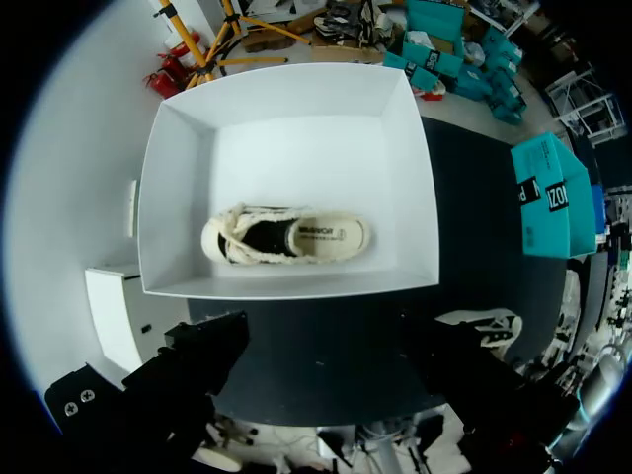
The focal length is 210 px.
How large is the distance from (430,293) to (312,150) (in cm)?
33.7

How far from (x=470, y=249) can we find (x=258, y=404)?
56.3 cm

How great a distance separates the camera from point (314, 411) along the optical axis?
1.138 feet

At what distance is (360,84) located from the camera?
0.804 feet

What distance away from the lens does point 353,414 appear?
1.139ft

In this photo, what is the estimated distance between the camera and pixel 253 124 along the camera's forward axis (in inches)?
13.31

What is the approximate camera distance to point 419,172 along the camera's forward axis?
0.23 metres

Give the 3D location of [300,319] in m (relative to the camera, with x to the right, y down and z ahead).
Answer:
(-0.037, 0.133, 0.344)

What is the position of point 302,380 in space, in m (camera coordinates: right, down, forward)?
(-0.038, 0.271, 0.345)

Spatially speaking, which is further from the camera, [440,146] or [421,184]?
[440,146]

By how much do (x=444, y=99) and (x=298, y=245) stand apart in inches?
63.51

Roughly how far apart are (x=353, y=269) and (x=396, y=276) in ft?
0.29

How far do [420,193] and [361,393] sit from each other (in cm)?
39.4

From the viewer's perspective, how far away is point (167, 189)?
0.26m

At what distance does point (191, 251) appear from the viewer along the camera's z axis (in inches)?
13.07

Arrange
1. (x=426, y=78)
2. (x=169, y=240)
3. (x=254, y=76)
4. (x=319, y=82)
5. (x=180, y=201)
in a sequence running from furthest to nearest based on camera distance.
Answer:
(x=426, y=78) > (x=180, y=201) > (x=169, y=240) > (x=319, y=82) > (x=254, y=76)

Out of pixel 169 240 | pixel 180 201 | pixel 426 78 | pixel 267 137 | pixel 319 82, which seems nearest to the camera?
pixel 319 82

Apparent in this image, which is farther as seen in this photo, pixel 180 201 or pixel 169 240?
pixel 180 201

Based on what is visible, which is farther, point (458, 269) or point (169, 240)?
point (458, 269)

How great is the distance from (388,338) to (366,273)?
5.58 inches

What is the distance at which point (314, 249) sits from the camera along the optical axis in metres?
0.32

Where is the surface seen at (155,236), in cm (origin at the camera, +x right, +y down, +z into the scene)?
(-24.2, -0.9, 23.2)

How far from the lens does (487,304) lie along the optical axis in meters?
0.35
